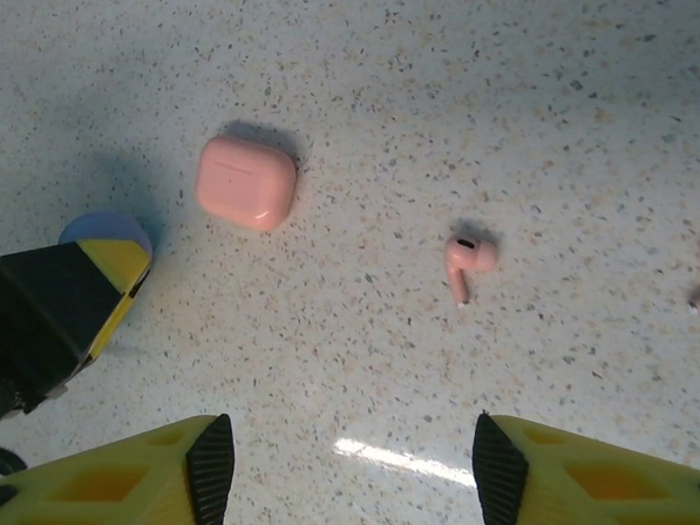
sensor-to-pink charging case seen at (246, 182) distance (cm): 23.7
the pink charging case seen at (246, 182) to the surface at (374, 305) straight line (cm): 9.1
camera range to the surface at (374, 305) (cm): 23.2
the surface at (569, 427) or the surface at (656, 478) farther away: surface at (569, 427)
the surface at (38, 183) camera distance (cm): 35.1
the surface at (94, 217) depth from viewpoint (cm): 26.5
